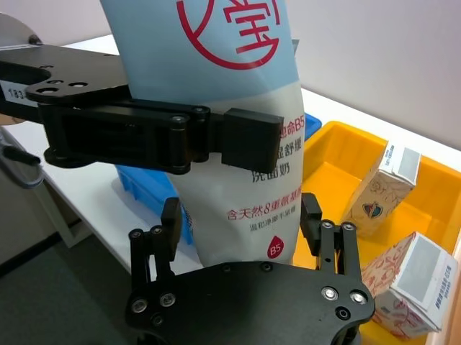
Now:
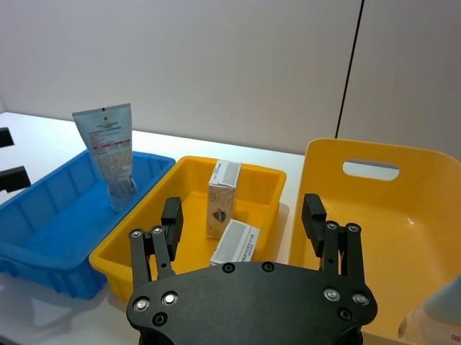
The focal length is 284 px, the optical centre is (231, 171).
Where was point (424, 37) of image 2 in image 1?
out of view
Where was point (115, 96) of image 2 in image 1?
hidden
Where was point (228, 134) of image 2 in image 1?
[378, 104]
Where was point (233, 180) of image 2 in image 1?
[412, 175]
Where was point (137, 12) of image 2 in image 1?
out of view
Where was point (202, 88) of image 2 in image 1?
[368, 38]
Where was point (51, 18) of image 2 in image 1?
out of view
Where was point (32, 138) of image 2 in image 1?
hidden
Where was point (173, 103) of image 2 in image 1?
[321, 52]
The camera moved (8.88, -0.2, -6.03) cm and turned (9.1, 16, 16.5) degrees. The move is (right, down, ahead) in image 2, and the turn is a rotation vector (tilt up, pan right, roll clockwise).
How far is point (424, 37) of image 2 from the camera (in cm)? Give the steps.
In image 1: out of view, so can't triangulate
Depth by eye: about 42.0 cm
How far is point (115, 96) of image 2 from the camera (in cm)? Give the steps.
In image 1: hidden, so can't triangulate
Depth by eye: about 69.8 cm
